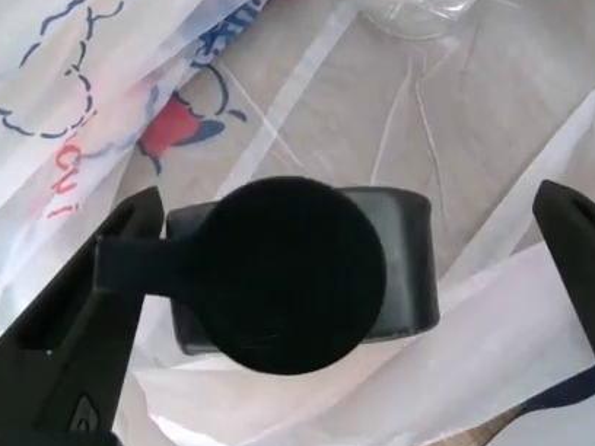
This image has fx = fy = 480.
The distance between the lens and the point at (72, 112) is 0.183m.
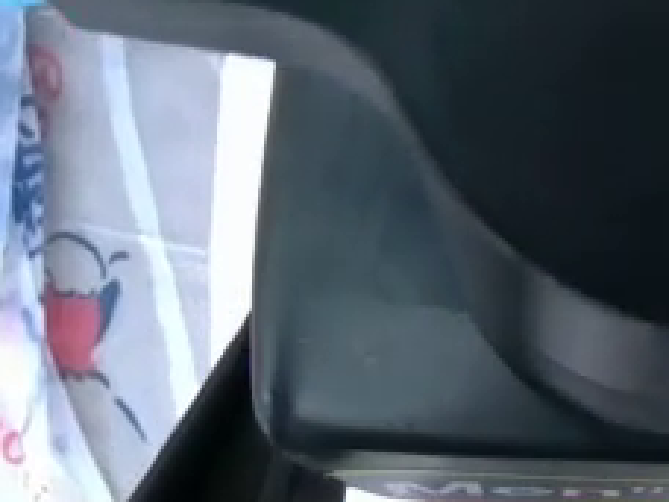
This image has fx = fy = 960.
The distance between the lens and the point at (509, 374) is 0.072m.
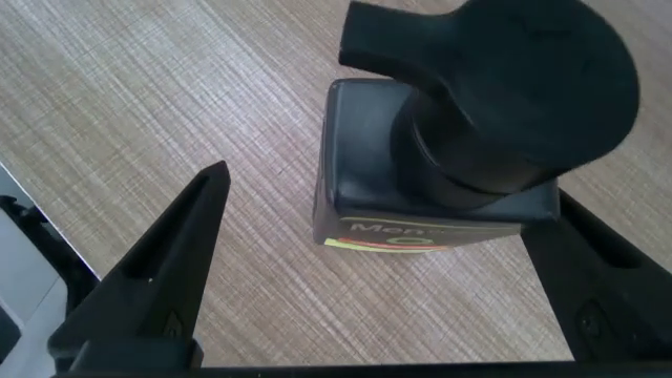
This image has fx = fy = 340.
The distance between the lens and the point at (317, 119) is 0.198m.
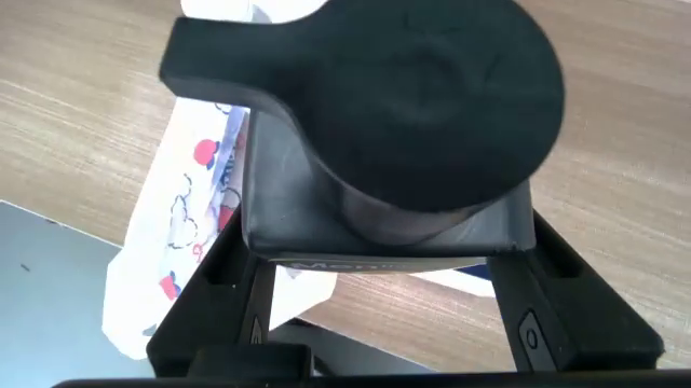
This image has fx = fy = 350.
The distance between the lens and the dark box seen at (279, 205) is 0.074m.
